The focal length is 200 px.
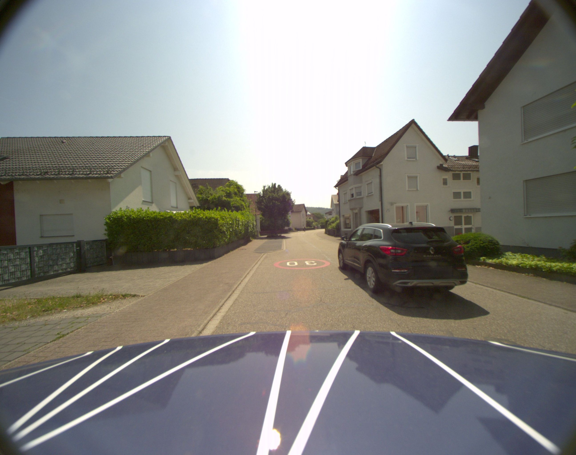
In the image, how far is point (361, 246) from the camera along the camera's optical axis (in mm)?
5890

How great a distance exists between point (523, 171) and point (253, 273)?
10.7 m

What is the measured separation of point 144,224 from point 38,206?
5.22 metres

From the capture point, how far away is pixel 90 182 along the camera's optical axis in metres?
9.44

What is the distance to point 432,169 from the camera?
17207mm

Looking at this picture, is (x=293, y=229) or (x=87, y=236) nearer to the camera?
(x=87, y=236)

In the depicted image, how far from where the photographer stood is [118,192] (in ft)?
34.9

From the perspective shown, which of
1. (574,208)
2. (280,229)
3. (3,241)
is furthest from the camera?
(280,229)

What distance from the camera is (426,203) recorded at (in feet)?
56.1

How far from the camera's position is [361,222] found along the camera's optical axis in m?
20.5

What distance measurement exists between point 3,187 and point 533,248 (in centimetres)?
2196

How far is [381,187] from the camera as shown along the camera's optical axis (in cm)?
1673

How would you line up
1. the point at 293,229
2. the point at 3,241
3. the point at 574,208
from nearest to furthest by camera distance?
the point at 574,208 → the point at 3,241 → the point at 293,229

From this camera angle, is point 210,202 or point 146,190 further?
point 210,202

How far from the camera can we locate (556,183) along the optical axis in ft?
21.9

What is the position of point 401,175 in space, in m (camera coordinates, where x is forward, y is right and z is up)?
(16.79, 9.35, 4.51)

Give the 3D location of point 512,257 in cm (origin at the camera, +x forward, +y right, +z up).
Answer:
(696, 767, -95)

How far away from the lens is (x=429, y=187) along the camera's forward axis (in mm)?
17152

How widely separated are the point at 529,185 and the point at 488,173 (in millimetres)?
1536

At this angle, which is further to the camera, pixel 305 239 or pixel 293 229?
pixel 293 229

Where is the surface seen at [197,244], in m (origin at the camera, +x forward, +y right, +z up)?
(10.13, -4.59, -0.72)

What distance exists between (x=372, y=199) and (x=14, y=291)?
2074 centimetres

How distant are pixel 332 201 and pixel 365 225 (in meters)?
42.8
